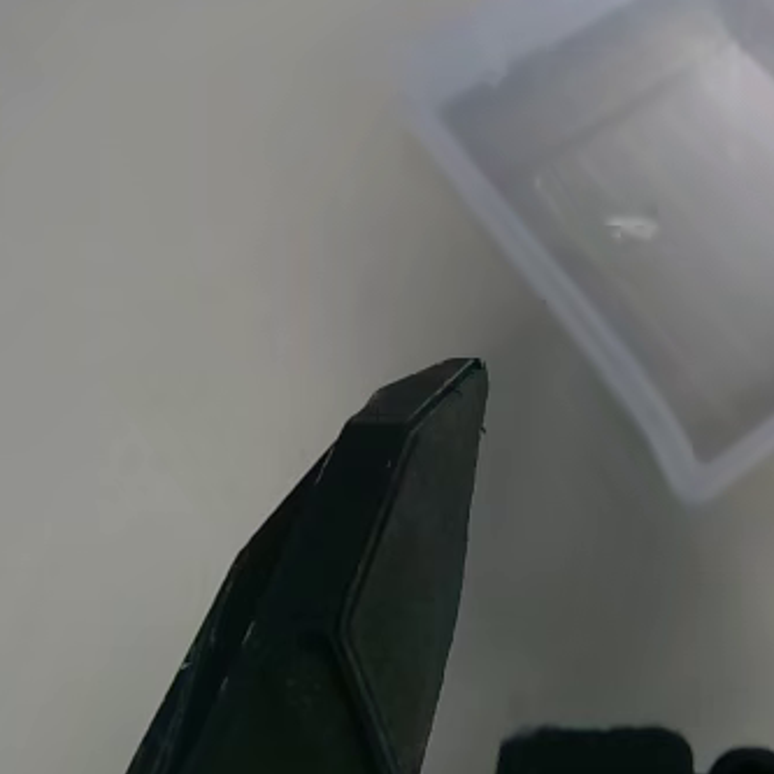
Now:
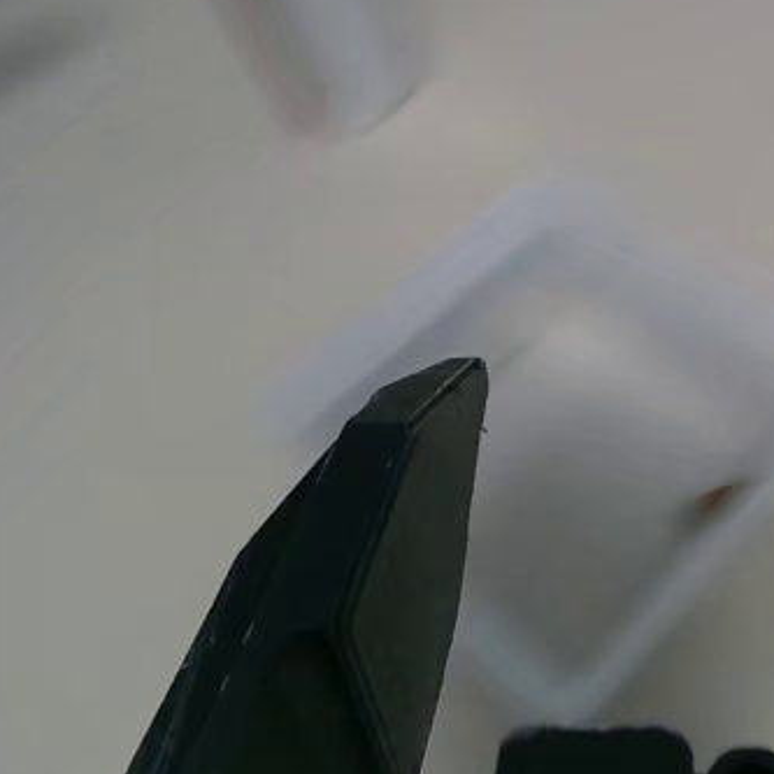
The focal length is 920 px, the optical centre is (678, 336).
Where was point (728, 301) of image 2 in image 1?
out of view
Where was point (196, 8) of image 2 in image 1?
out of view
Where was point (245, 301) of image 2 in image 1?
out of view
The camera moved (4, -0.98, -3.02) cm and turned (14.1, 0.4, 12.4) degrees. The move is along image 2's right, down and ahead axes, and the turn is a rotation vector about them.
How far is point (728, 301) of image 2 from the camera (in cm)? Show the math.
Match in image 1: out of view, so can't triangulate
Depth ≈ 28.3 cm
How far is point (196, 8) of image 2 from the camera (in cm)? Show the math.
Match in image 1: out of view, so can't triangulate
Depth ≈ 45.0 cm
